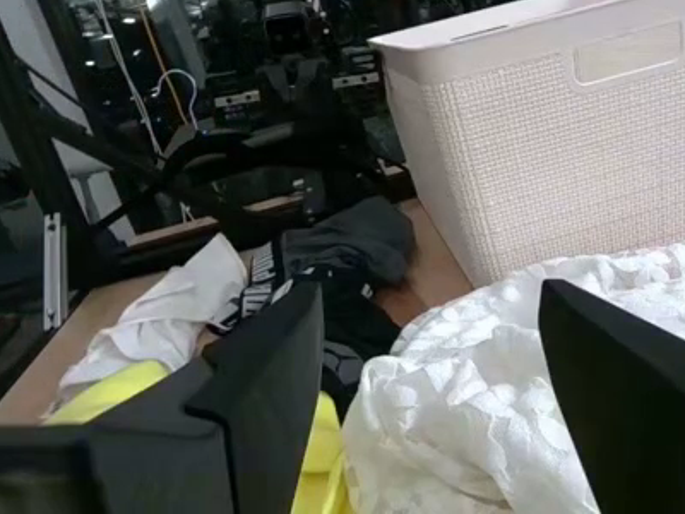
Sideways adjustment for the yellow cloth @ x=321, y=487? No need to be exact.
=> Left 4 cm.
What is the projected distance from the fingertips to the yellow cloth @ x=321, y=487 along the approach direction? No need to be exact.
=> 12 cm.
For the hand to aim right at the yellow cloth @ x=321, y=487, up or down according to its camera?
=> Down.
